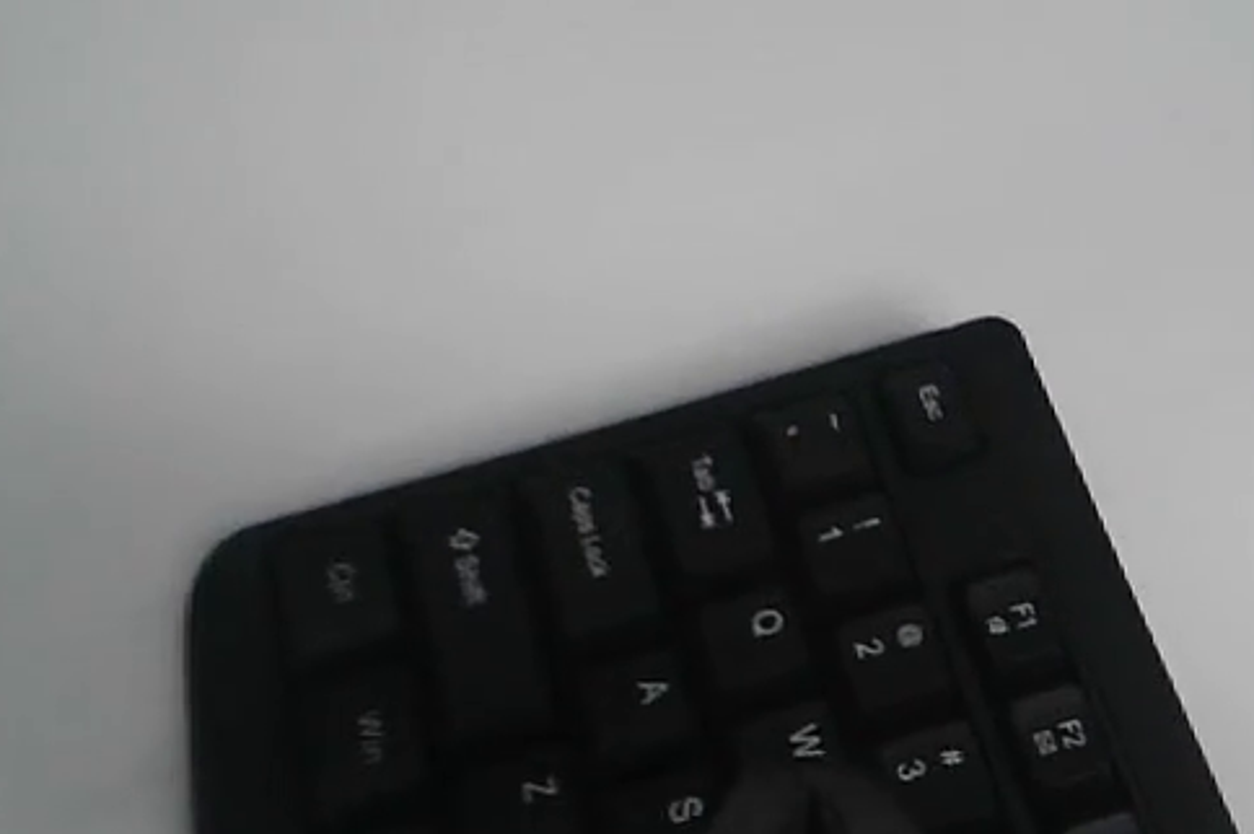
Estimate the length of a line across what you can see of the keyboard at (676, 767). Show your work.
Actual size ≈ 14.6 cm
Edge pixels: (196, 795), (1191, 738)
Size in the image = √((1191 − 196)² + (795 − 738)²) = 997 px
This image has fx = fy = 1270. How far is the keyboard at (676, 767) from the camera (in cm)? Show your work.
Distance = focal length × actual size / size in the image = 1270 × 14.6 / 997 = 18.6 cm
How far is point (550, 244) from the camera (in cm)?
23.7
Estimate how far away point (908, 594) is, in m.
0.193
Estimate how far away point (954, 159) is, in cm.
24.6
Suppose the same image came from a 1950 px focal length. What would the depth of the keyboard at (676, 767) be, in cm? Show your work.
Distance = focal length × actual size / size in the image = 1950 × 14.6 / 997 = 28.6 cm
